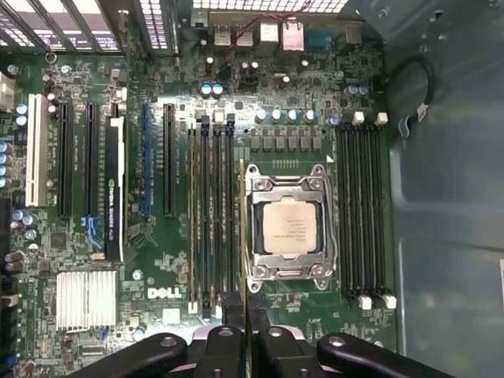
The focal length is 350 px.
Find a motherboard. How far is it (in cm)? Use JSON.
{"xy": [173, 184], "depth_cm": 27.9}
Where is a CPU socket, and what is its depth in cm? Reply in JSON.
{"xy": [290, 228], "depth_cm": 27.8}
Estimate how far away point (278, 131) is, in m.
0.290
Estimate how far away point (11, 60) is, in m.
0.278
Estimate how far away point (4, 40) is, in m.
0.258
